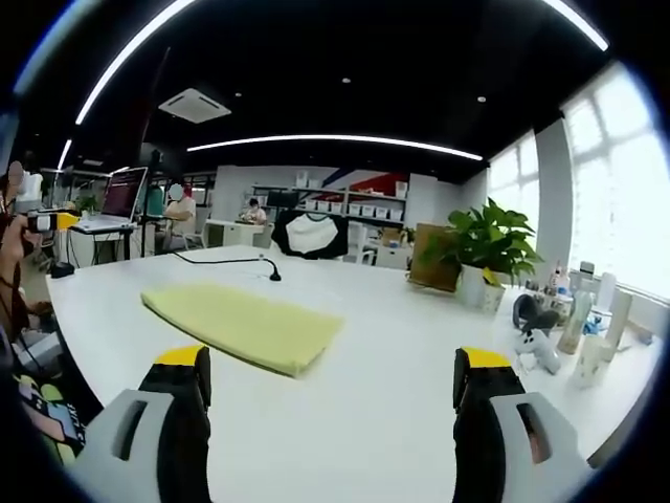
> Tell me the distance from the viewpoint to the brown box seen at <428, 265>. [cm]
about 84.3 cm
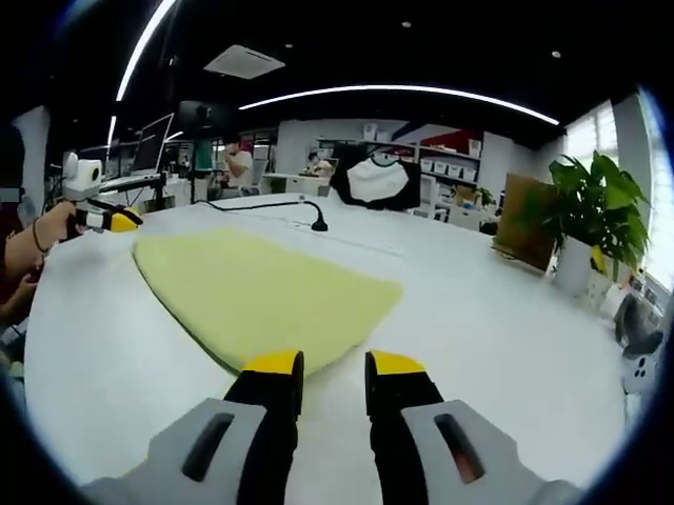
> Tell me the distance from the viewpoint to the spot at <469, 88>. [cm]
about 228.0 cm
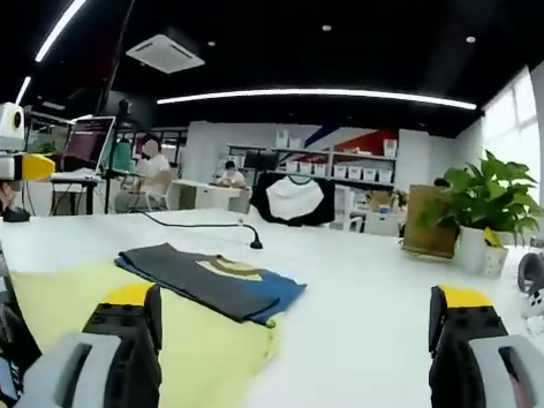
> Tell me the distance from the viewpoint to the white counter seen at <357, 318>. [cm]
about 32.4 cm
